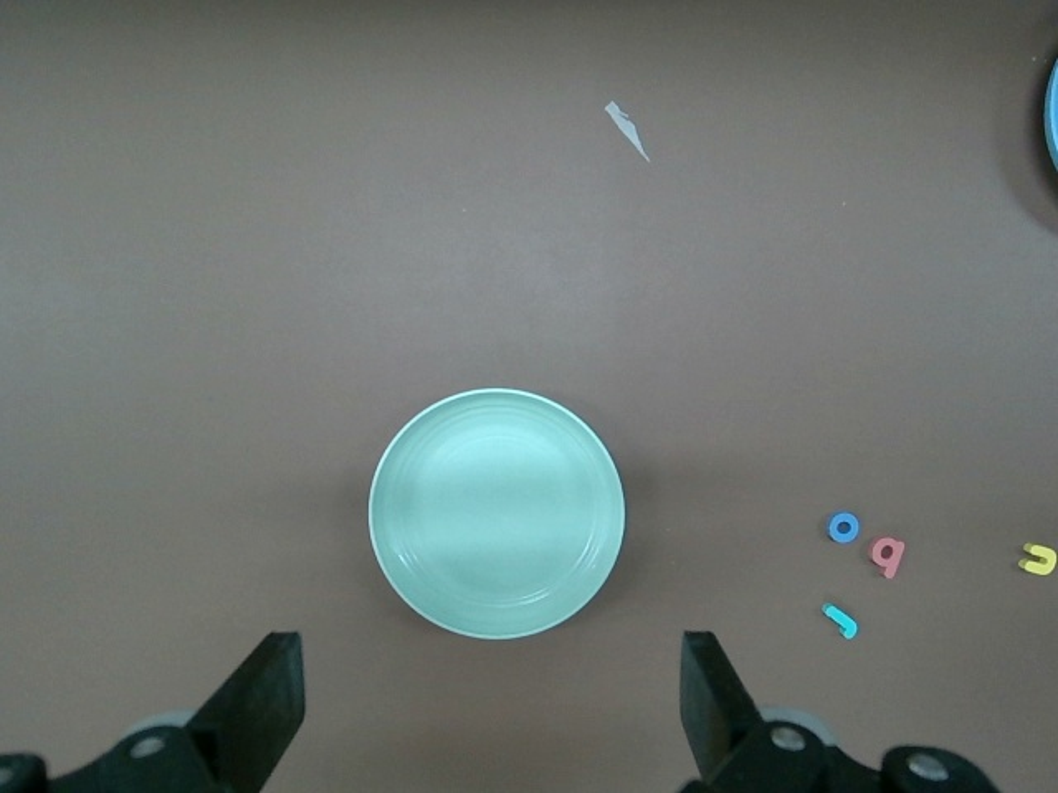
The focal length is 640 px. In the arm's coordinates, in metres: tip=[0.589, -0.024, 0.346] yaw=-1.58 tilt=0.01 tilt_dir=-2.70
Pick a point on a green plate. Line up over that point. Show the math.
Green plate: at (496, 514)
Where the gripper would land: (519, 438)
Offset right in the image ≈ -0.018 m
Offset up in the image ≈ -0.061 m
Image right, in the arm's axes = (cos(yaw), sin(yaw)) = (cos(-1.58), sin(-1.58)) = (-0.009, -1.000)
Image up, in the arm's axes = (-sin(yaw), cos(yaw)) = (1.000, -0.009)
Move = offset right × image right + offset up × image up = -0.018 × (-0.009, -1.000) + (-0.061) × (1.000, -0.009) = (-0.061, 0.019) m
Goal = tip + move = (0.589, -0.024) + (-0.061, 0.019) = (0.528, -0.005) m
Distance to move = √((-0.061)² + 0.019²) = 0.064 m
Lined up to begin with (within 0.02 m)? 0.064 ≥ 0.02, so no
